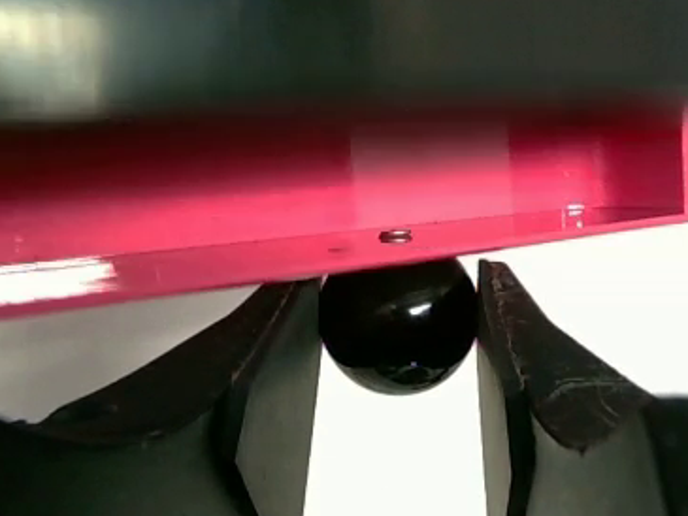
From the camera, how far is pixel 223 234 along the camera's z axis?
0.14 metres

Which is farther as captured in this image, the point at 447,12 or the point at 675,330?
the point at 675,330

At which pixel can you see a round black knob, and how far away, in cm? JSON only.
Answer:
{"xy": [398, 328], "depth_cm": 13.4}

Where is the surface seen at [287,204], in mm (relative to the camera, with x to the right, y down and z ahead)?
(-11, -11, 150)

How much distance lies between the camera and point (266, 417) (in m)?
0.10

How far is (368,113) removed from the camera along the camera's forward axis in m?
0.10

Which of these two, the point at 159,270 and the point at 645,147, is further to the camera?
the point at 645,147

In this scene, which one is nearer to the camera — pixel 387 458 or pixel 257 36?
pixel 257 36

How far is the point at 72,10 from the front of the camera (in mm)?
80

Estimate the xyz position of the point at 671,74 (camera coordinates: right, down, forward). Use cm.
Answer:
(6.3, -3.5, 13.5)

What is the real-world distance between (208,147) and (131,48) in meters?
0.06

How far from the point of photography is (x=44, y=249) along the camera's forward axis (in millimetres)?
131

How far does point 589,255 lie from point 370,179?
27.3 cm

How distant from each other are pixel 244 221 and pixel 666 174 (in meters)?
0.11

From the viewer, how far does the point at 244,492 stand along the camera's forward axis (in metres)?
0.09

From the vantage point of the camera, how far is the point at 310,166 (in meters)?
0.15

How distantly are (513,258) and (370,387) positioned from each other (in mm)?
240

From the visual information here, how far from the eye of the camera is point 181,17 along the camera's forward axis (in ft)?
0.28
